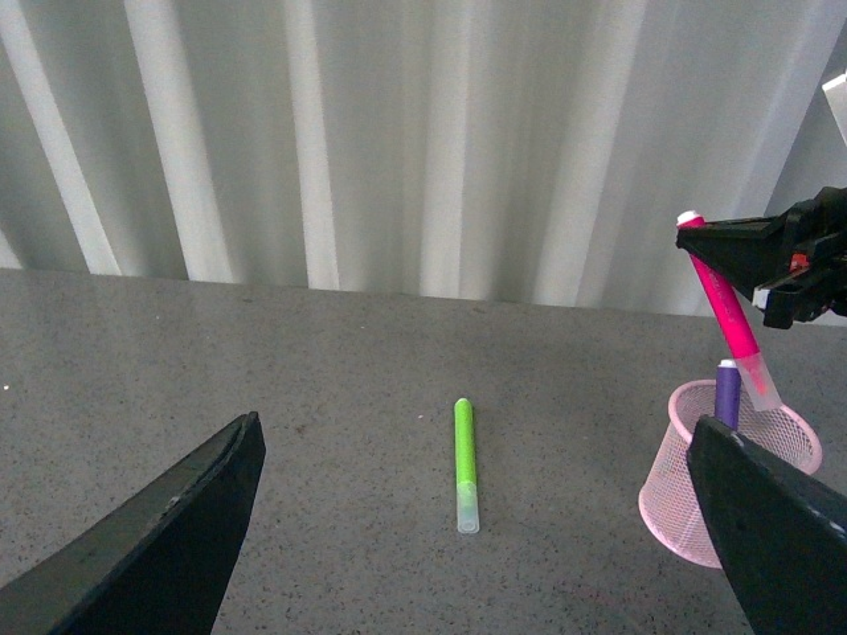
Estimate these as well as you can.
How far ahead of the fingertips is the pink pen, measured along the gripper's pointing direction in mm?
204 millimetres
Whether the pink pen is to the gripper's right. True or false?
true
